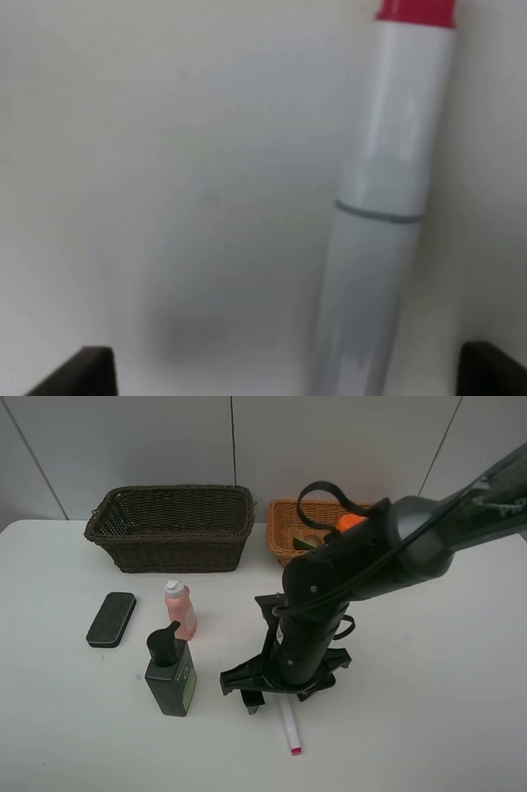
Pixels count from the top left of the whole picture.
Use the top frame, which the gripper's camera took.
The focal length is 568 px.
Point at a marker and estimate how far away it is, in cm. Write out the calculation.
Pixel: (373, 283)
Edge pixels: (333, 215), (418, 234)
Apparent span = √((418 - 333)² + (234 - 215)²) = 87 px
True span ≈ 1.8 cm
Depth = focal length · true span / apparent span = 568 · 1.8 / 87 = 11.8 cm
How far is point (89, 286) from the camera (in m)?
0.135
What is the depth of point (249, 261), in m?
0.129
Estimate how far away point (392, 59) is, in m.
0.108
